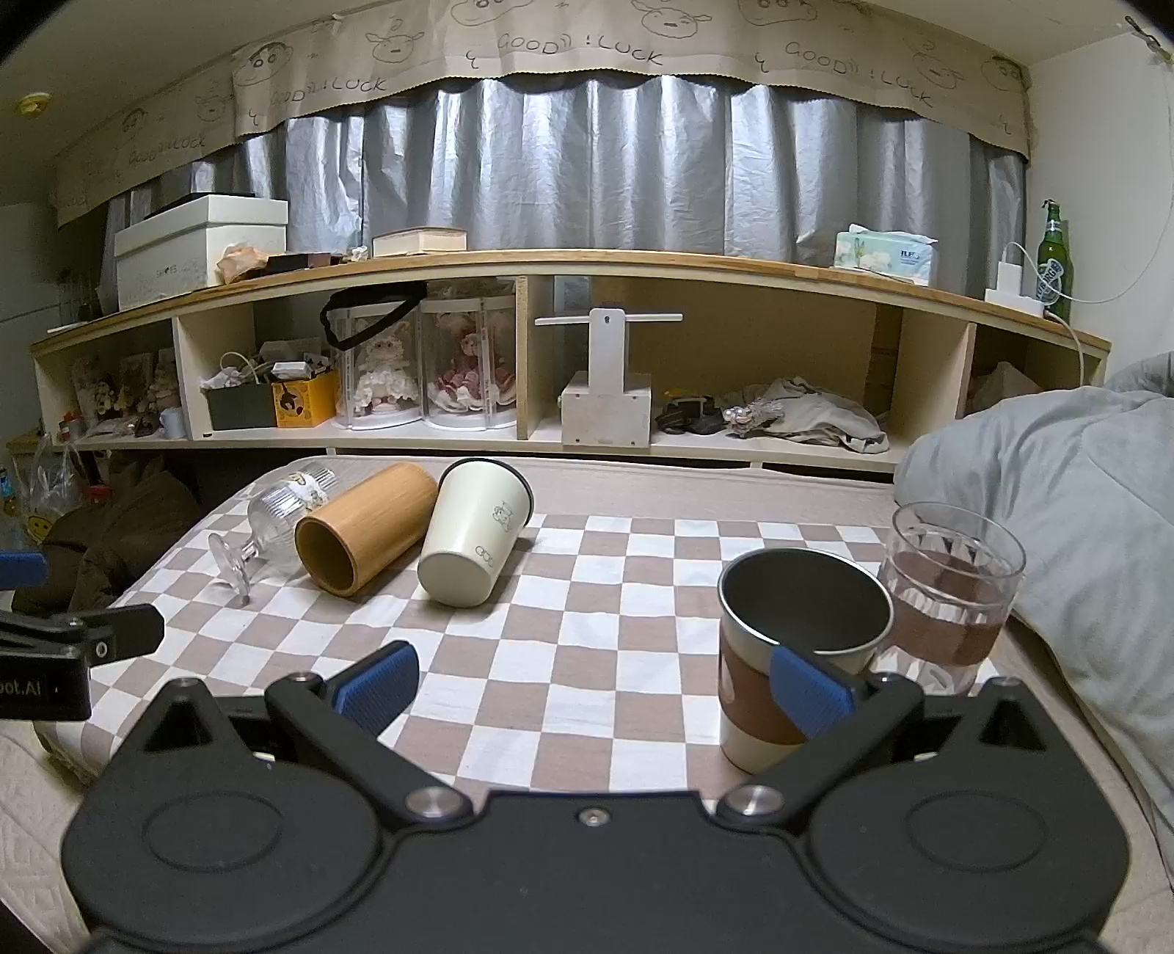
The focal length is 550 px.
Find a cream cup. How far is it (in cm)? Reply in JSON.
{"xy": [478, 533], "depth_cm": 38.5}
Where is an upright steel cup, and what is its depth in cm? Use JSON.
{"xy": [801, 599], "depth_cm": 27.0}
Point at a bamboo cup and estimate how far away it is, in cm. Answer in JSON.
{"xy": [364, 525], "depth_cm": 38.6}
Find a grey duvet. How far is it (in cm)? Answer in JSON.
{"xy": [1065, 514], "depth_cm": 40.8}
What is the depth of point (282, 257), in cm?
73.7
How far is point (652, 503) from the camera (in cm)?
64.7
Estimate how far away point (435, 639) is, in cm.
35.8
